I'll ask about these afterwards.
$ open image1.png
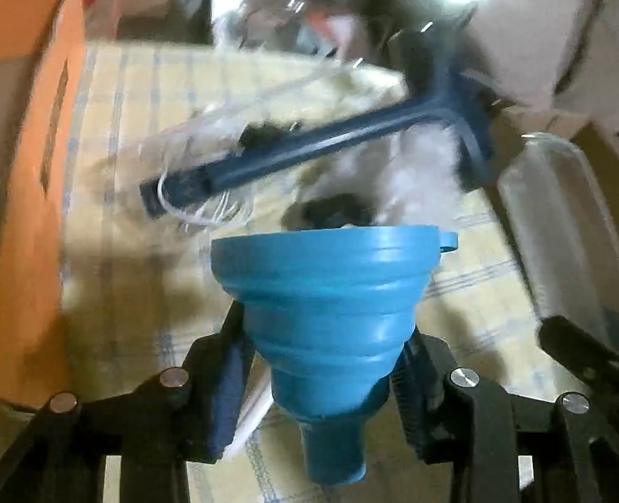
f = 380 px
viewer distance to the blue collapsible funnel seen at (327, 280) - 3.0 inches.
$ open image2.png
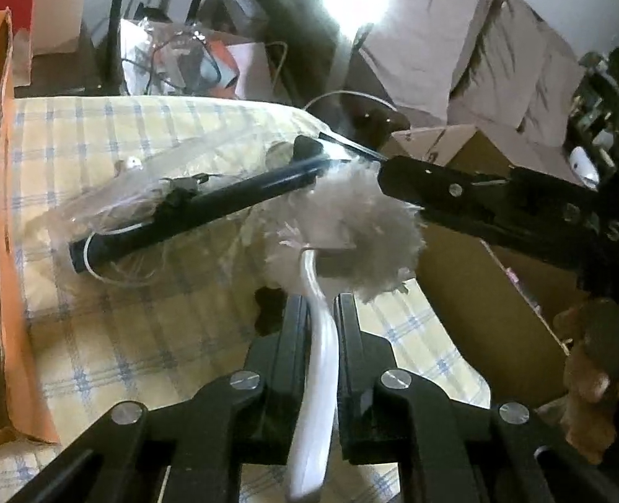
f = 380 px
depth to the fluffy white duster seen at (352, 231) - 7.7 inches.
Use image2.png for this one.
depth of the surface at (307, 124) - 17.2 inches.
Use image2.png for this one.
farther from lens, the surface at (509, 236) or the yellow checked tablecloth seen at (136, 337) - The yellow checked tablecloth seen at (136, 337).
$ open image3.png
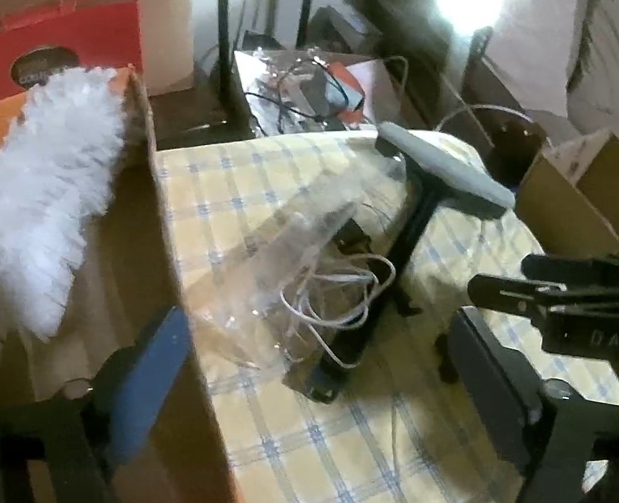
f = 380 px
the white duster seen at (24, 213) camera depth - 7.1 inches.
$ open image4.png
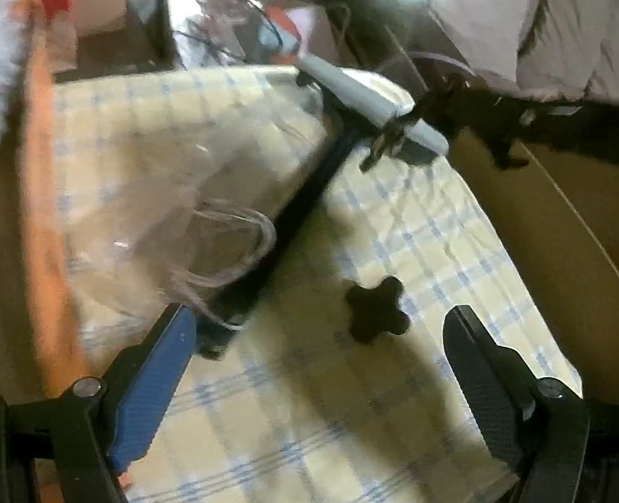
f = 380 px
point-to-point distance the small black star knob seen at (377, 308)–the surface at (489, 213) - 7.9 inches.
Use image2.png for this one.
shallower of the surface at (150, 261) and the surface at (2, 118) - The surface at (2, 118).
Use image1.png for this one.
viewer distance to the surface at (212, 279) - 8.8 inches.
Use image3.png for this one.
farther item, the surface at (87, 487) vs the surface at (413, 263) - The surface at (413, 263).
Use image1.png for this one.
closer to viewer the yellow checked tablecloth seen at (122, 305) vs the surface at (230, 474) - The surface at (230, 474).
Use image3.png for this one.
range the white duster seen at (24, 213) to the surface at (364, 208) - 10.5 inches.
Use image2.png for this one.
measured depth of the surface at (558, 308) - 20.0 inches.
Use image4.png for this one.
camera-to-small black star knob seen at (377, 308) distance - 9.0 inches.
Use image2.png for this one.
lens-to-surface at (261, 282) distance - 11.5 inches.
